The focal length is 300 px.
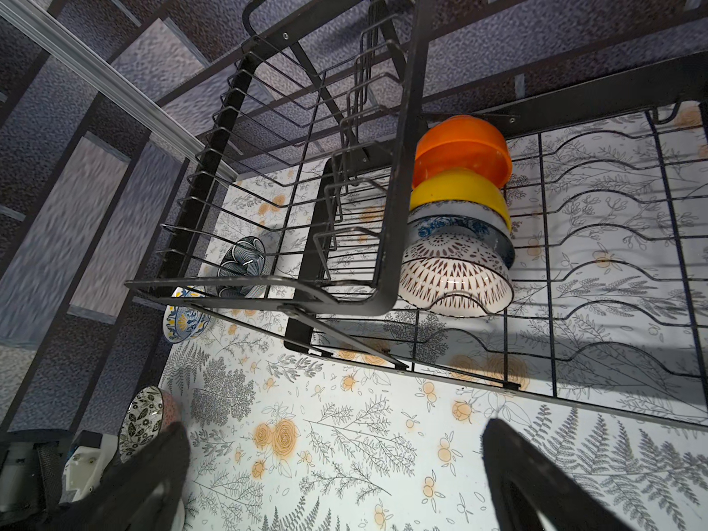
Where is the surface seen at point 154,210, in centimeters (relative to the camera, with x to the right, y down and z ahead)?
(-43.7, -11.2, 62.0)

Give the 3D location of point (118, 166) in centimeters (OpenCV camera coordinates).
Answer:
(-47.1, -18.5, 56.1)

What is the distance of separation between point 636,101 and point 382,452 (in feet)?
1.42

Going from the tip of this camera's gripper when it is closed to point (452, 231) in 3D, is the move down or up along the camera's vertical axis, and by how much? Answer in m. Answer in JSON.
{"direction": "up", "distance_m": 0.079}

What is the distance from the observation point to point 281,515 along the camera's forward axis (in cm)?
36.2

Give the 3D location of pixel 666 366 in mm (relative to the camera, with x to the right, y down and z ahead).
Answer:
(257, 78, 263)

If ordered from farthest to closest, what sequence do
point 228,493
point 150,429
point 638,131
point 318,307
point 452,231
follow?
point 150,429 → point 228,493 → point 638,131 → point 452,231 → point 318,307

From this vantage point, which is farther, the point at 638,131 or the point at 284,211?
the point at 284,211

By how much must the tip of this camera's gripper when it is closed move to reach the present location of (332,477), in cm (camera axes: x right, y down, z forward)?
(-2.1, 18.4, 25.7)

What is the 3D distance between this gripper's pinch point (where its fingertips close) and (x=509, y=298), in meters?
0.25

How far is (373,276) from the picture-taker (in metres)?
0.13

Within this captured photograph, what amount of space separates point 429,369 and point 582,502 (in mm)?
287

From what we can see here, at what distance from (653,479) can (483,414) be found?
120mm

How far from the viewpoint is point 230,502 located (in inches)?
15.74

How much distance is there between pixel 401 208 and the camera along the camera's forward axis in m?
0.14

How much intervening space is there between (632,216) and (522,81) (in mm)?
230

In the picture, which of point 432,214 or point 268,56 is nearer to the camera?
point 432,214

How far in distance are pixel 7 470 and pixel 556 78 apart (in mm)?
723

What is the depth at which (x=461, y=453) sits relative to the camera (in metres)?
0.30

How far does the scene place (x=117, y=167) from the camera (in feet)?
1.83

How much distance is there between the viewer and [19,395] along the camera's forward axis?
43.3 cm

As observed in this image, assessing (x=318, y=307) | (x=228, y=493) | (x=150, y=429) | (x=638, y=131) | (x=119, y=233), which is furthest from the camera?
(x=119, y=233)

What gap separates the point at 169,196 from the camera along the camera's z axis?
64.9 centimetres

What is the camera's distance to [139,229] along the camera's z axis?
59.2 cm

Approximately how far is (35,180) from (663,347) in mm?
834

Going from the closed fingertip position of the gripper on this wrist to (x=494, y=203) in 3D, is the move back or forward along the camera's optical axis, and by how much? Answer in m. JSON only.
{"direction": "forward", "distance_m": 0.192}
